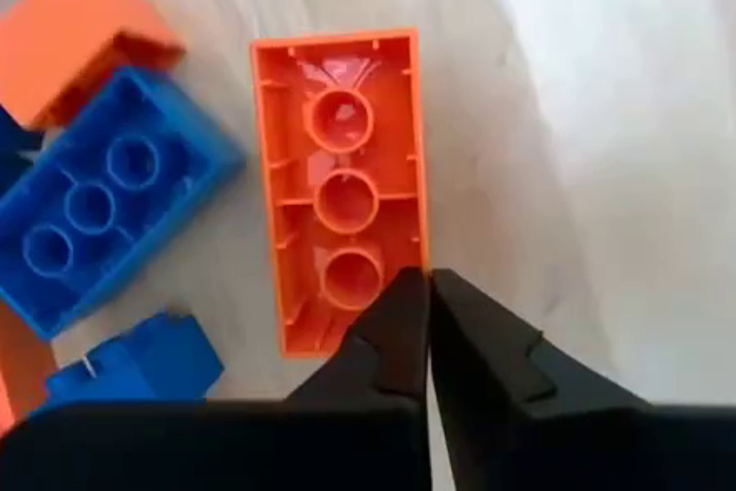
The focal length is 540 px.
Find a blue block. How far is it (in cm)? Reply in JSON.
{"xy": [140, 158], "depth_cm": 12.7}
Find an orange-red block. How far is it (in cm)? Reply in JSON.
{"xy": [82, 27], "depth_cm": 11.4}
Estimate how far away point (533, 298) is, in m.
0.144
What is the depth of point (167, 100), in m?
0.122
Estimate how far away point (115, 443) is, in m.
0.035
